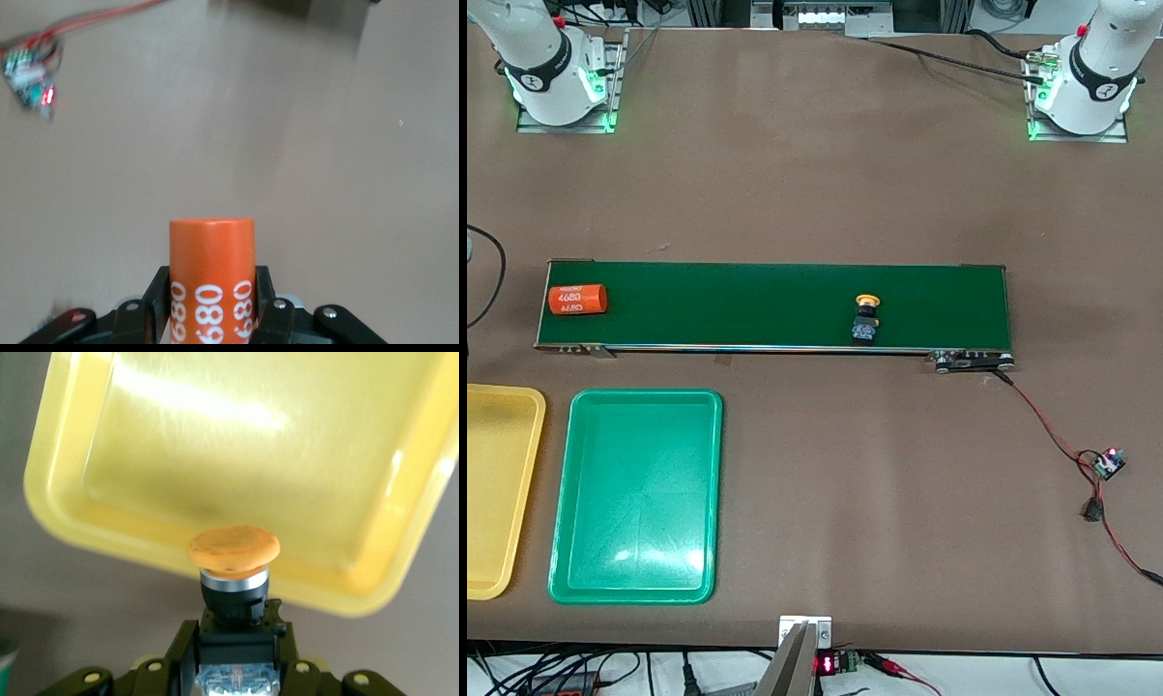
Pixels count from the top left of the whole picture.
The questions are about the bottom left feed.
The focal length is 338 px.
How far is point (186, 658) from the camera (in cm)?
13.3
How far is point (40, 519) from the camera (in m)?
0.20
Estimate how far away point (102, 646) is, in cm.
25.8
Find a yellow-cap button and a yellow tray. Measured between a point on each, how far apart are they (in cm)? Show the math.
Yellow-cap button: at (233, 598), depth ≈ 14.1 cm
Yellow tray: at (85, 440), depth ≈ 21.7 cm
Offset across the image ≈ 13.3 cm
Depth offset = 21.7 - 14.1 = 7.6 cm
Straight-line distance = sqrt(offset across the image^2 + depth offset^2) = sqrt(13.3^2 + 7.6^2) = 15.3 cm
